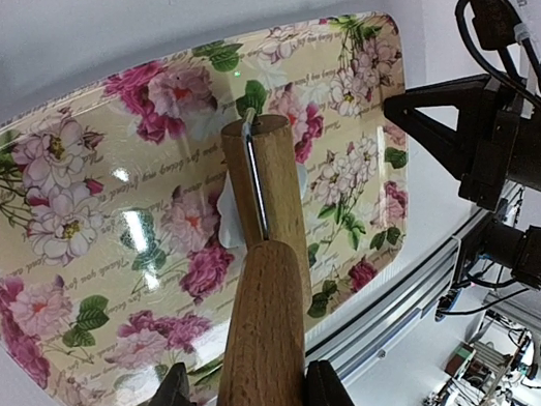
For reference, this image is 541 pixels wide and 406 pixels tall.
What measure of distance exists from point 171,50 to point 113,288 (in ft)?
0.400

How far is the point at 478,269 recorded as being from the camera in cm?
52.2

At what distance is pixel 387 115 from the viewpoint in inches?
9.71

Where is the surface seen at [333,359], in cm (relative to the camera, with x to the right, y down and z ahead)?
(6.2, 15.0, 31.2)

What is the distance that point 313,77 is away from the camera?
20.5 cm

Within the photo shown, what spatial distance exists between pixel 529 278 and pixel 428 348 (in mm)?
209

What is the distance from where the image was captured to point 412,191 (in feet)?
1.065

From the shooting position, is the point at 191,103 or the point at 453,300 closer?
the point at 191,103

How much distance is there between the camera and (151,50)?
14.4cm

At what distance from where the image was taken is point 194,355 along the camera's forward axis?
21.6cm

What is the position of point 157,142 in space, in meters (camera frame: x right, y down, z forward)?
(-0.053, -0.029, 0.159)

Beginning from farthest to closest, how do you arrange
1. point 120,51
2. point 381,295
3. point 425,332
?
point 425,332 > point 381,295 > point 120,51

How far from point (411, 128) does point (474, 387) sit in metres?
3.409

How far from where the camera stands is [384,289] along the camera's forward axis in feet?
1.165

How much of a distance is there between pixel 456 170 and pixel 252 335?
0.174 metres

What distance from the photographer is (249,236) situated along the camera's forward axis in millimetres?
158

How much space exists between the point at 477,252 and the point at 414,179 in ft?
0.814

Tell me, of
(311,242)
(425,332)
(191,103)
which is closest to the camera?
(191,103)

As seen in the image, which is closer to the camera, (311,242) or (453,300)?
(311,242)

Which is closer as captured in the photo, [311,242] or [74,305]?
[74,305]

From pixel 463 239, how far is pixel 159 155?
43.5 cm

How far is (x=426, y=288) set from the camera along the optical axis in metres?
0.407

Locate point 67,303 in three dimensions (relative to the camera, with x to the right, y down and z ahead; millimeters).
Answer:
(-102, 51, 152)
